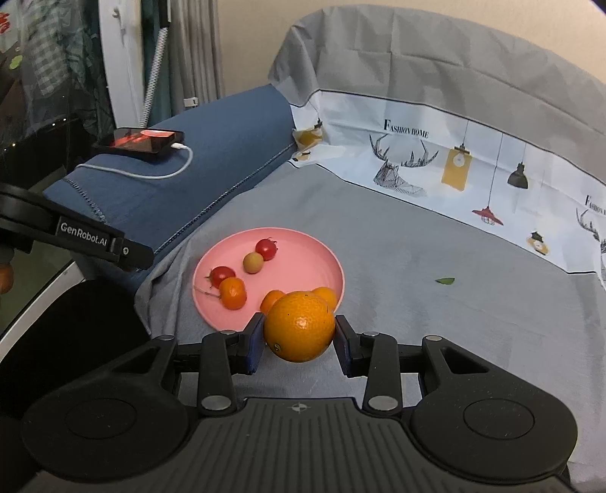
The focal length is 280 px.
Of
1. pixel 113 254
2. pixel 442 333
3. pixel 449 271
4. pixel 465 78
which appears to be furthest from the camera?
pixel 465 78

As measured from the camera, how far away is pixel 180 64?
0.698m

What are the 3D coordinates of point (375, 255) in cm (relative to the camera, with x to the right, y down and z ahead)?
(11.7, 0.2, 43.9)

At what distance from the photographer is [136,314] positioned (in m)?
0.327

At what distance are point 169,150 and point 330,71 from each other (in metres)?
0.484

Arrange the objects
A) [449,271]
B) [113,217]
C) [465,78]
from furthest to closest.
[465,78] > [449,271] > [113,217]

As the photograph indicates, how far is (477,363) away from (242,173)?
519 mm

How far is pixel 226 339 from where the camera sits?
9.7 cm

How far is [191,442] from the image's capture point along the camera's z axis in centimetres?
4.3

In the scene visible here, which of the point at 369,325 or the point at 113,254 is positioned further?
the point at 369,325

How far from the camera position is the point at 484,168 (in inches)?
22.22

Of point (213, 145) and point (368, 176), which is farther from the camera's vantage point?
point (368, 176)

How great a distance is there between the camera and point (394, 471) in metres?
0.037

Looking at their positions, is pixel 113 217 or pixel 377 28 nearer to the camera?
pixel 113 217

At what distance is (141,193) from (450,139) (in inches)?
25.66

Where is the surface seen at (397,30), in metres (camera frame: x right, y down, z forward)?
(0.238, -0.551, 0.505)

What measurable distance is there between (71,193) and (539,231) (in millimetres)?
875

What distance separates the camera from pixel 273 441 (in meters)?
0.046

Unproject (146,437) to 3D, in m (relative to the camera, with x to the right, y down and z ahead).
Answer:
(-0.030, 0.036, 0.041)

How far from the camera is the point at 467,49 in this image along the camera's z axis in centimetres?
45.5

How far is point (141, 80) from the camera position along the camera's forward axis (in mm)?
816

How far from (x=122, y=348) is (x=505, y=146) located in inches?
33.11

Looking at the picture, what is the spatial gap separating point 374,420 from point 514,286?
0.477 m
